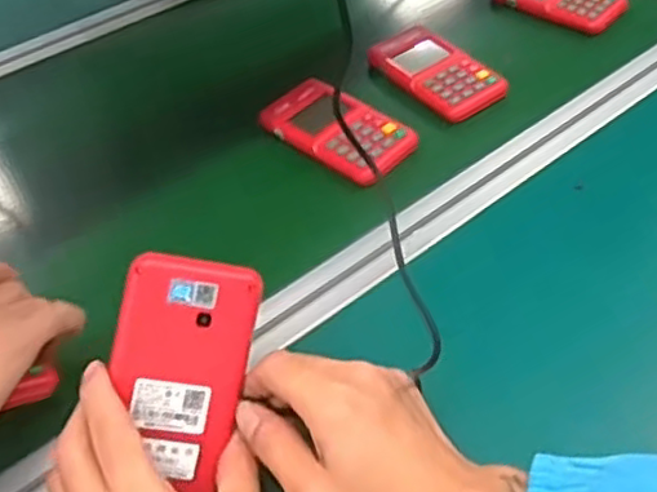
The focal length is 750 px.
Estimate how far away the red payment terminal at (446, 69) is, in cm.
69.2
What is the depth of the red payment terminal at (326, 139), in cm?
64.1
